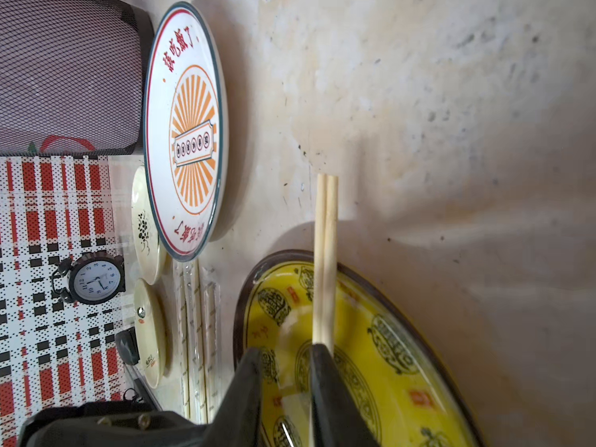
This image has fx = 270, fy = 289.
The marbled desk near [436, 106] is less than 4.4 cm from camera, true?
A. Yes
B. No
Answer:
B
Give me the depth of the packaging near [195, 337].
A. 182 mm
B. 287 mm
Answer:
B
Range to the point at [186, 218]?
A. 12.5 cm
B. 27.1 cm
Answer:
B
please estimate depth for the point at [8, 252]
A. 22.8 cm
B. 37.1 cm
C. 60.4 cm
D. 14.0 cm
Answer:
C
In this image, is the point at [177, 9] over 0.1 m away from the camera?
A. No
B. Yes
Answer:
B
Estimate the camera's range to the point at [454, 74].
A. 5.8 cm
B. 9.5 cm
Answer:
B
